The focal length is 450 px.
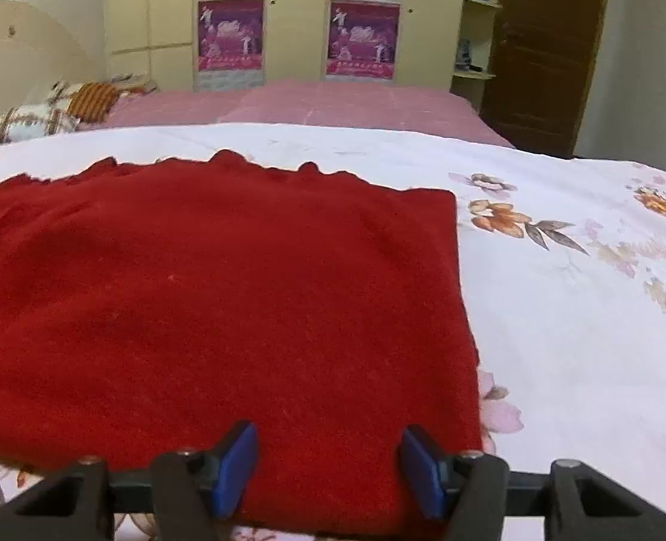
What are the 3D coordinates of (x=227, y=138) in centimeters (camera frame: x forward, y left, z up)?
(44.3, 10.9, 13.9)

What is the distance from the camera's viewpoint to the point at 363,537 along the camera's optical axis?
125mm

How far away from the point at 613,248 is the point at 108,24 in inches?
113.85

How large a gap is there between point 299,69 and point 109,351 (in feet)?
8.401

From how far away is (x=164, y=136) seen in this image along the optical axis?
0.457 meters

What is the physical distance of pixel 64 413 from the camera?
5.70 inches

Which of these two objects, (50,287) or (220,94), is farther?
(220,94)

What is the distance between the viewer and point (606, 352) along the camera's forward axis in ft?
0.683

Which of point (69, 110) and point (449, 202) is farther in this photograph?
point (69, 110)

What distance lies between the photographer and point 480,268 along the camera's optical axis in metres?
0.269

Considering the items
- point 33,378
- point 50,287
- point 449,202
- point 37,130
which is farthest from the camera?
point 37,130

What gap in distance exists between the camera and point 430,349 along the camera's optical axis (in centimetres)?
18.0

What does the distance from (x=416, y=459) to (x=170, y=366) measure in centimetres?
10.6

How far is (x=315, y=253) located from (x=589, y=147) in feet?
11.968

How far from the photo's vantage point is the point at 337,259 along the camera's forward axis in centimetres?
22.2

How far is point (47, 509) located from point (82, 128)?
1.839 meters

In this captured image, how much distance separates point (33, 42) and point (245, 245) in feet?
6.981

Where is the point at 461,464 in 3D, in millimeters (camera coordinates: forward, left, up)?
(92, -30, -44)

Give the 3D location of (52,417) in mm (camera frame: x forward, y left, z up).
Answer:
(142, 110, -53)

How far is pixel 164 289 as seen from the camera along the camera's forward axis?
7.64 inches

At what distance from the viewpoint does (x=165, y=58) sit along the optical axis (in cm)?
234.1

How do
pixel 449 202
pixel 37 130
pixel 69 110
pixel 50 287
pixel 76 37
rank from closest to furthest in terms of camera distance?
pixel 50 287
pixel 449 202
pixel 37 130
pixel 69 110
pixel 76 37

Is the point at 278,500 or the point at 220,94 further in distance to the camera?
the point at 220,94
